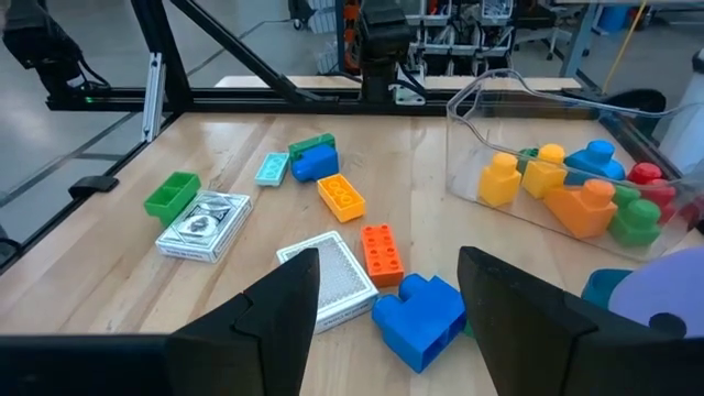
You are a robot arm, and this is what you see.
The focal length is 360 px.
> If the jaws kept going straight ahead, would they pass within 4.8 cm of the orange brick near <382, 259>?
Nope.
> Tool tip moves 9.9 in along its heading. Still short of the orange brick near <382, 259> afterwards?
Nope.
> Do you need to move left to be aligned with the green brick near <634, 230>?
Nope.
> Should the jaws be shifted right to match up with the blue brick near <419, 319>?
Yep.
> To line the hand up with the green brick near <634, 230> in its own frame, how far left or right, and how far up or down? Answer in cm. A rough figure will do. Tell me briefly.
Shift 26 cm to the right and 9 cm down.
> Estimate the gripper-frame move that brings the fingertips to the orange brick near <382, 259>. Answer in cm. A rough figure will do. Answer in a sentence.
The gripper should go 2 cm to the right, 12 cm down and 20 cm forward.
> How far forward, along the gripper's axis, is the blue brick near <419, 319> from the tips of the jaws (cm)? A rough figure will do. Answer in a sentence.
To be level with the blue brick near <419, 319>, the gripper must still advance 13 cm.
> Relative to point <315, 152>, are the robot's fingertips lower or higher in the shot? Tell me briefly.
The robot's fingertips are lower in the shot.
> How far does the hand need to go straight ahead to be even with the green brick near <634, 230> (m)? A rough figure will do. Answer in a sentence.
Counting only the direction the gripper points, the green brick near <634, 230> is ahead of the jaw tips by 0.21 m.
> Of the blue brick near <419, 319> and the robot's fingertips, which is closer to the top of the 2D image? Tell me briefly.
The robot's fingertips are nearer the top of the 2D image than the blue brick near <419, 319>.
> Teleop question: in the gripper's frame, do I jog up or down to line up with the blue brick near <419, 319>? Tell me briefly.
The gripper should go down.
